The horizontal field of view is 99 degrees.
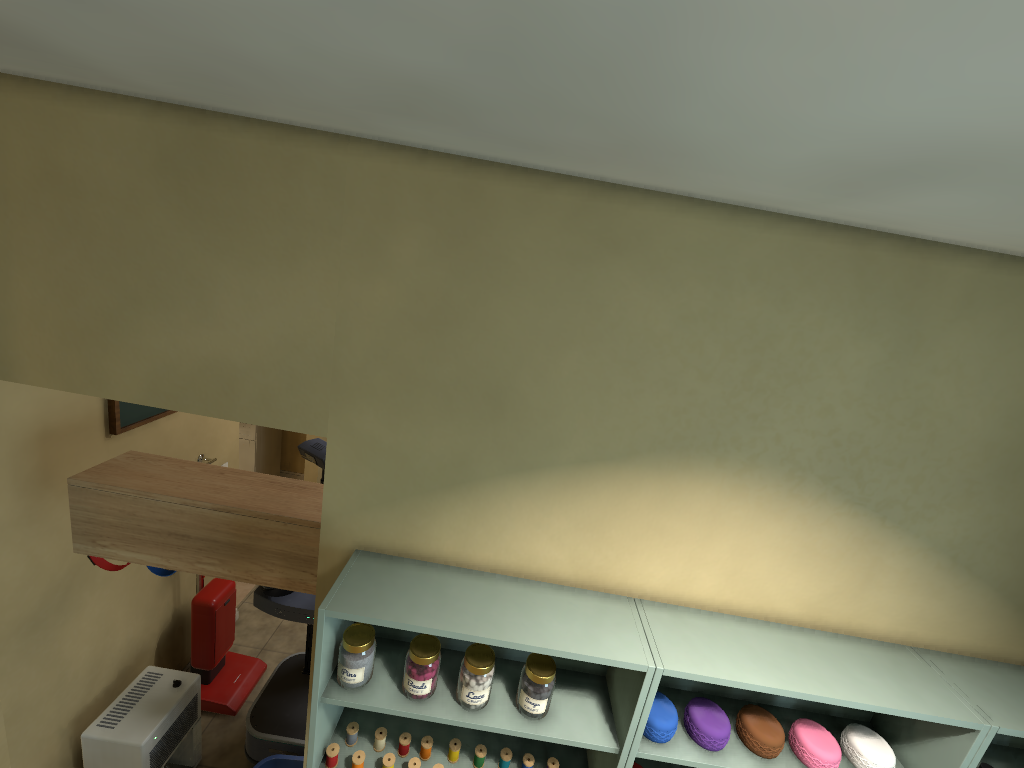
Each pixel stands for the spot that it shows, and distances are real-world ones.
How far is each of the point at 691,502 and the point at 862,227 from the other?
0.662 meters

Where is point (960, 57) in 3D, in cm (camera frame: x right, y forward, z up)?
(32.2, 31.2, 23.4)

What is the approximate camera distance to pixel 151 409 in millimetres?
1894

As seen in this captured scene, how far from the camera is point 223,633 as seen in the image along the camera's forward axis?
2370 millimetres

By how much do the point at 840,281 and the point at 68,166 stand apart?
158.6 centimetres

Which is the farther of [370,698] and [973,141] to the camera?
[370,698]

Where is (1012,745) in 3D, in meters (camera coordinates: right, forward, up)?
(1.307, 1.136, -0.944)

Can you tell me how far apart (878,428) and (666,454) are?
458mm

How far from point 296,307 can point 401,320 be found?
22.8cm

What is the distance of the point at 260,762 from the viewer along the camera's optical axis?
6.340 ft

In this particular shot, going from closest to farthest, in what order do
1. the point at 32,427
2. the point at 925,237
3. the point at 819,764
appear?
the point at 925,237 < the point at 819,764 < the point at 32,427

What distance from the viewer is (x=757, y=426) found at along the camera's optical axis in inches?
37.88

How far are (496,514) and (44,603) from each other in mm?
1829

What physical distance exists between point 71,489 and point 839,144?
183.0 centimetres

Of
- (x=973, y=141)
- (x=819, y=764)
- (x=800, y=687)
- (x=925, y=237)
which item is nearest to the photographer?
(x=973, y=141)

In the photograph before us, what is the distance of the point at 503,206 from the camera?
0.872m

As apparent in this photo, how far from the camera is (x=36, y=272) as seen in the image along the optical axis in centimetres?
93.9

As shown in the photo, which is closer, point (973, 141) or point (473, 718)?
point (973, 141)

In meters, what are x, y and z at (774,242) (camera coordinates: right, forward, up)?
(0.525, 0.869, 0.283)

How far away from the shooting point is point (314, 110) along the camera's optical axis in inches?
28.59

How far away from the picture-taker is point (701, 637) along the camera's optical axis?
38.92 inches

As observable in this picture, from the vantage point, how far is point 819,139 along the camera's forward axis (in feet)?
1.606

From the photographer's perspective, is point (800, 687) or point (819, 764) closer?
point (800, 687)
